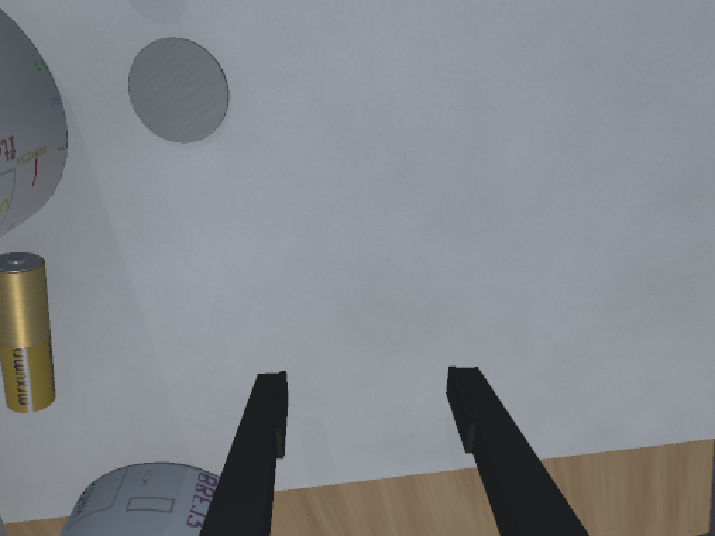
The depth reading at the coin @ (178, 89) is 13 centimeters.
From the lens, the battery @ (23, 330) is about 14 centimeters away.
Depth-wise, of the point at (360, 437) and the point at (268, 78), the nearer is the point at (268, 78).
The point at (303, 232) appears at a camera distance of 15 centimeters.
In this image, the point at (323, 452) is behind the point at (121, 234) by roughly 4 centimeters.
